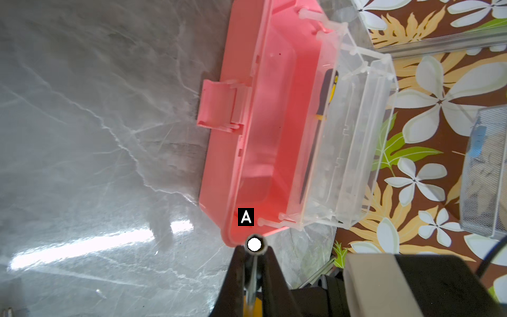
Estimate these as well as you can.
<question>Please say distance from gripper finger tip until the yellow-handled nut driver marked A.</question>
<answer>1.1 cm.</answer>
